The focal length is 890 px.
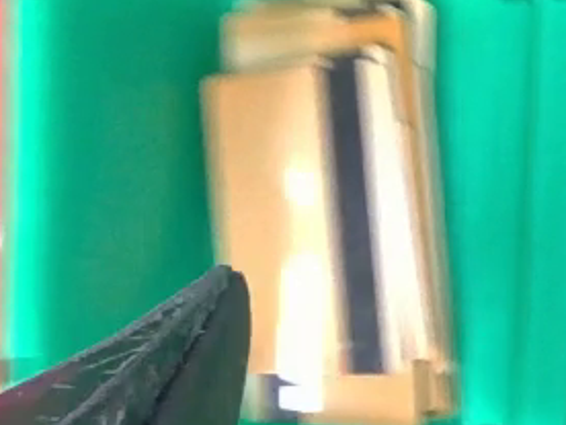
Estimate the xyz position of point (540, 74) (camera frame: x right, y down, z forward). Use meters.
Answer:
(0.047, -0.025, 0.157)

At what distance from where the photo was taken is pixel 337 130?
244 mm

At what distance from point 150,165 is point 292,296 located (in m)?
0.053

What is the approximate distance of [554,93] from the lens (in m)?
0.156

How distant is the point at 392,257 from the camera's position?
0.789 ft

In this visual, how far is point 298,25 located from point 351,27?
0.053 feet

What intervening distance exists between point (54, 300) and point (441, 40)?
0.392 ft

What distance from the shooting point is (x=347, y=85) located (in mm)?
242

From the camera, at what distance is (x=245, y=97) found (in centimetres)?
25.3

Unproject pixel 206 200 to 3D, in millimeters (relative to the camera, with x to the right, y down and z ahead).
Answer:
(-21, -4, 269)

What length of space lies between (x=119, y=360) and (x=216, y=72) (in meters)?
0.172

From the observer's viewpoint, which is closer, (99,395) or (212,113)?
(99,395)

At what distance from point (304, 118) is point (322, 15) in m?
0.029

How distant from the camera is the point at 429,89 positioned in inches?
9.47

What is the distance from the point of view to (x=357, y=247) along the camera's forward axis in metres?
0.244

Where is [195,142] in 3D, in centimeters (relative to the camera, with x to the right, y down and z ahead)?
(-2.4, -2.0, 26.2)

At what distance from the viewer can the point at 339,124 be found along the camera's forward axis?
24.4 centimetres

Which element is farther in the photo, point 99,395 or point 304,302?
point 304,302

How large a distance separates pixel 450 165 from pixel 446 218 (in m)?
0.015

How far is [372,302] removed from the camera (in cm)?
24.4
